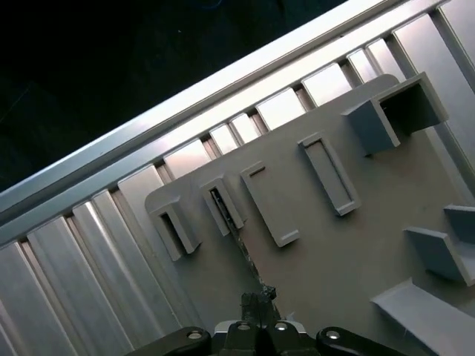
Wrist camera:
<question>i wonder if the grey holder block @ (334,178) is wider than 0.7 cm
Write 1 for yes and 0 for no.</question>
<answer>1</answer>
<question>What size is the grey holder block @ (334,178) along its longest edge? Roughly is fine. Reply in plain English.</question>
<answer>Looks like 6 cm.</answer>
